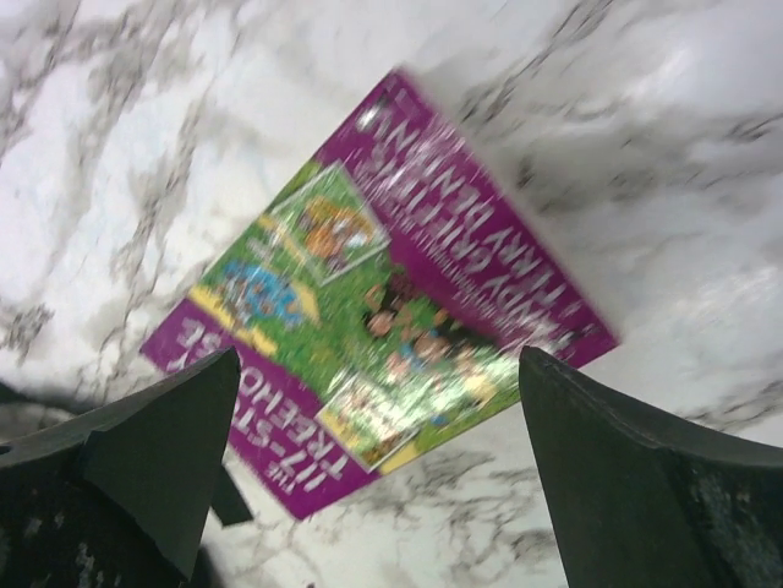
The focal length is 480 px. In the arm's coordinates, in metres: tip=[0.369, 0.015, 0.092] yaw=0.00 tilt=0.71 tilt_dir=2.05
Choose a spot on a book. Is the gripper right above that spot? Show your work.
Book: pixel (379, 303)
Where the gripper would land: (429, 314)
Error right in the picture ≈ -0.021 m
Error up in the picture ≈ 0.003 m
Picture right, in the arm's axes = (cos(yaw), sin(yaw)) = (cos(0.00), sin(0.00)) = (1.000, 0.000)
Picture up, in the arm's axes = (-sin(yaw), cos(yaw)) = (0.000, 1.000)
Move = error right · picture right + error up · picture up = -0.021 · (1.000, 0.000) + 0.003 · (0.000, 1.000) = (-0.021, 0.003) m
Goal = tip + move = (0.369, 0.015) + (-0.021, 0.003) = (0.348, 0.018) m
Distance to move = √((-0.021)² + 0.003²) = 0.021 m
Lined up (within 0.02 m)? 0.021 ≥ 0.02, so no
